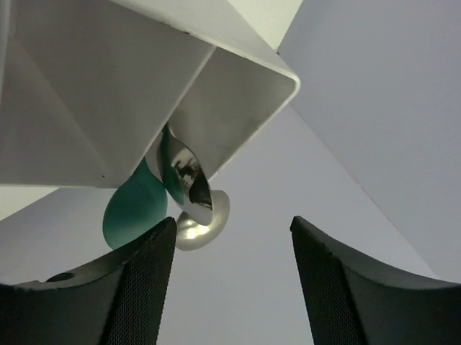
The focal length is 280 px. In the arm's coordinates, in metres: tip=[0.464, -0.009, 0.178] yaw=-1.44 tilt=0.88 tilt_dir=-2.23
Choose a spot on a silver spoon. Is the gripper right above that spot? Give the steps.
Silver spoon: at (184, 180)
Spot straight below the gripper: (196, 167)
Gap right in the picture ≈ -0.010 m
Gap up in the picture ≈ 0.001 m
Picture right, in the arm's axes = (cos(yaw), sin(yaw)) = (cos(-1.44), sin(-1.44)) = (0.130, -0.991)
Picture up, in the arm's axes = (-sin(yaw), cos(yaw)) = (0.991, 0.130)
Move = gap right × picture right + gap up × picture up = -0.010 × (0.130, -0.991) + 0.001 × (0.991, 0.130) = (0.000, 0.010) m
New position = tip + move = (0.464, -0.009) + (0.000, 0.010) = (0.464, 0.001) m
Length of the move = √(0.000² + 0.010²) = 0.010 m
Lined up (within 0.02 m)? 0.010 < 0.02, so yes
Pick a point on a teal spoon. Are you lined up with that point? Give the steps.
Teal spoon: at (137, 206)
Spot straight below the gripper: (196, 167)
Gap right in the picture ≈ -0.037 m
Gap up in the picture ≈ 0.003 m
Picture right, in the arm's axes = (cos(yaw), sin(yaw)) = (cos(-1.44), sin(-1.44)) = (0.130, -0.991)
Picture up, in the arm's axes = (-sin(yaw), cos(yaw)) = (0.991, 0.130)
Move = gap right × picture right + gap up × picture up = -0.037 × (0.130, -0.991) + 0.003 × (0.991, 0.130) = (-0.002, 0.037) m
New position = tip + move = (0.464, -0.009) + (-0.002, 0.037) = (0.462, 0.028) m
Length of the move = √((-0.002)² + 0.037²) = 0.037 m
Lined up (within 0.02 m)? 0.037 ≥ 0.02, so no
